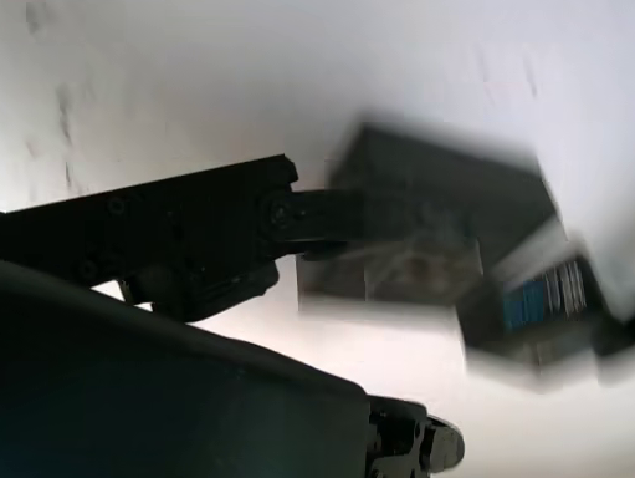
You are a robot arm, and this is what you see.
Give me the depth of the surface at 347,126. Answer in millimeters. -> It's 194 mm away.
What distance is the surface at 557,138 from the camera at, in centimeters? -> Around 20.6 cm.
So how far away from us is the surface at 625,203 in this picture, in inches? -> 9.6 in from the camera.
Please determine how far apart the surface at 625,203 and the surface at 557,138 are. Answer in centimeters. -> Roughly 7.1 cm.
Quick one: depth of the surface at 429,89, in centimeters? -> About 18.3 cm from the camera.
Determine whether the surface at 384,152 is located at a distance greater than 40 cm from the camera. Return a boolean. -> False
